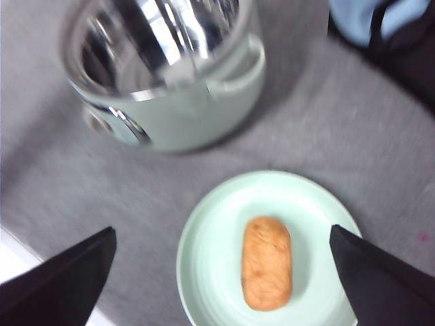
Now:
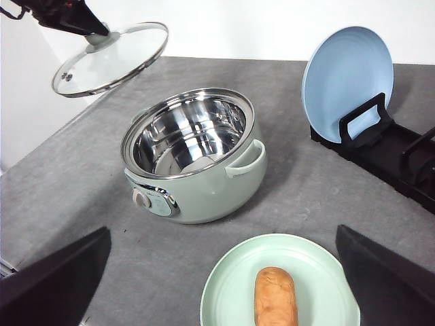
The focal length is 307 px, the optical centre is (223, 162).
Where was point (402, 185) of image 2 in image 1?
out of view
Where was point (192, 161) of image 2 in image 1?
[168, 66]
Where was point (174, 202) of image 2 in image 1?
[141, 130]
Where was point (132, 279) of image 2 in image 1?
[99, 216]
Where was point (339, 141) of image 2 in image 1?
[366, 42]
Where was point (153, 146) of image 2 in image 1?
[109, 45]
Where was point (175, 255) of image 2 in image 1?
[149, 189]
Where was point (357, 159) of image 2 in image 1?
[388, 70]
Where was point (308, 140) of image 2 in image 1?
[323, 36]
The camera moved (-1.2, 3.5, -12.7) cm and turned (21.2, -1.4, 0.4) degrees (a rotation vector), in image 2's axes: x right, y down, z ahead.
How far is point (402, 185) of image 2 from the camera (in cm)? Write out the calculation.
In image 1: out of view, so can't triangulate
Depth by eye ≈ 47.7 cm
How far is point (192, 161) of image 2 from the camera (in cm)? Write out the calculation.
In image 1: (168, 66)
Lens distortion: small
Without the rotation = (168, 66) rotated by (-21.2, 1.4, -0.4) degrees = (178, 183)
Shift in y = 183 - 161 = 22 px
Pixels from centre = 183 - 162 = 21 px
Depth = (focal length × move down - pixels from centre × move ahead) / shift = (307 × 3.5 - 21 × (-12.7)) / 22 = (1074.5 - (-266.7)) / 22 = 1341.2 / 22 = 61.0 cm
